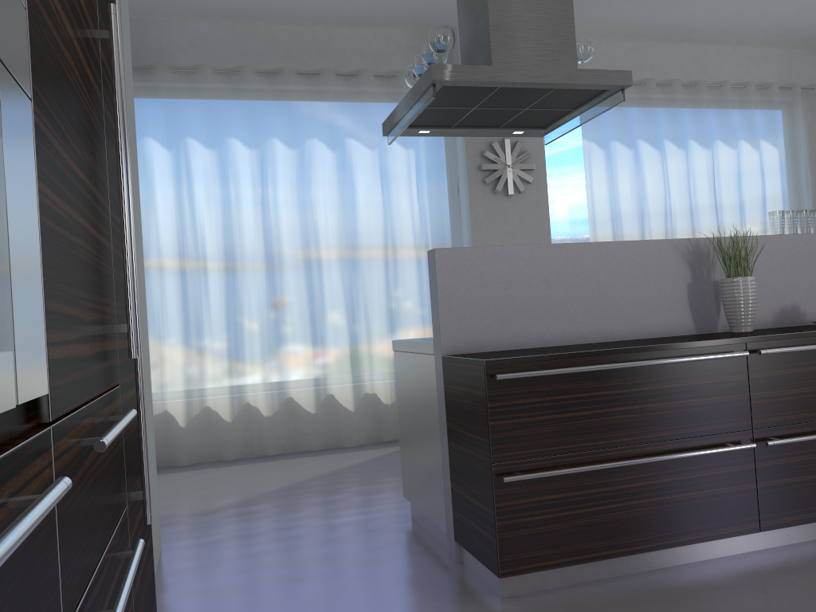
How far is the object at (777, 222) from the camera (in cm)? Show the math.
Endpoints: (777, 210), (777, 234)
Physical size ≈ 11.8 cm
Size in pixels = 234 − 210 = 24 px
Focal length ≈ 710 px
Distance from the camera = focal length × physical size ÷ size in pixels = 710 × 11.8 ÷ 24 = 349.1 cm
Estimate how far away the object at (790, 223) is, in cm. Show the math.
Endpoints: (791, 210), (791, 233)
Physical size ≈ 11.8 cm
Size in pixels = 233 − 210 = 23 px
Distance from the camera = focal length × physical size ÷ size in pixels = 710 × 11.8 ÷ 23 = 364.3 cm
